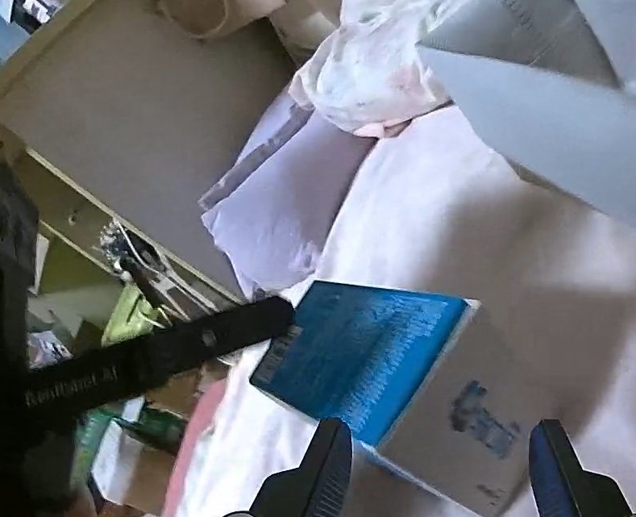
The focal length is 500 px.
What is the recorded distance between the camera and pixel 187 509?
1.280ft

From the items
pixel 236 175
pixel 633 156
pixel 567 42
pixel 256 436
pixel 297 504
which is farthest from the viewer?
pixel 236 175

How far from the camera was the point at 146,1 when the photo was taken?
0.578 meters

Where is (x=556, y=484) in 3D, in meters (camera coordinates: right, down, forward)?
(0.045, 0.044, 0.081)

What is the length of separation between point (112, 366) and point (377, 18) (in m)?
0.418

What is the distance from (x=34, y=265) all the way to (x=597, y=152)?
24.8cm

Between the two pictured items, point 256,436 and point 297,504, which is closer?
point 297,504

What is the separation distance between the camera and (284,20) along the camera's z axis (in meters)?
0.643

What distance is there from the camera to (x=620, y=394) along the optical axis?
167 mm

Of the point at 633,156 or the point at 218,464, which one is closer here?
the point at 633,156

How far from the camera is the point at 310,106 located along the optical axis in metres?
0.518

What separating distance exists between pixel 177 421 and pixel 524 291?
4.011ft

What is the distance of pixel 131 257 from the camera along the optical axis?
66.0 centimetres

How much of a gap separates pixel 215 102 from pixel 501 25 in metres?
0.470

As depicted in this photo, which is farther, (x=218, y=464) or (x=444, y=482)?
(x=218, y=464)

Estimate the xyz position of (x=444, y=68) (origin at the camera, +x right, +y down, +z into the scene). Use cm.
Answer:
(5.1, -8.4, 20.1)

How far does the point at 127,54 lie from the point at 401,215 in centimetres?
43.4

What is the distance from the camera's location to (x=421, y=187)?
35.8cm

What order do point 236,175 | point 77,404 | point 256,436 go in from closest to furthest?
point 77,404 < point 256,436 < point 236,175

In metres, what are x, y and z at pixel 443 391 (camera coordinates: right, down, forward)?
(0.040, 0.043, 0.153)

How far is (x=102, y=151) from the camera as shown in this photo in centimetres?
53.1

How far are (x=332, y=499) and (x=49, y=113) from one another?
0.550 m

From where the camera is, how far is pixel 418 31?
0.376 meters
